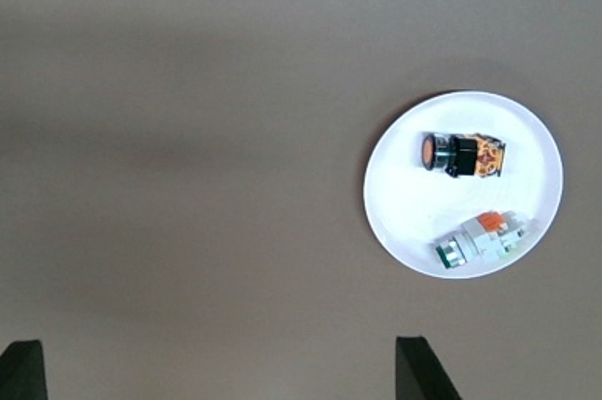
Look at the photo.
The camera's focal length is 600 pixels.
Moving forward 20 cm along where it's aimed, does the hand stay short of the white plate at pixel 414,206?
Yes
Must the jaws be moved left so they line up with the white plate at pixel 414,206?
No
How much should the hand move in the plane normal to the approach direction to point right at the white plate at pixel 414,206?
16.4 cm right; 5.8 cm down
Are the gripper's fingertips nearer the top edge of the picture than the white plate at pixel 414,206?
No
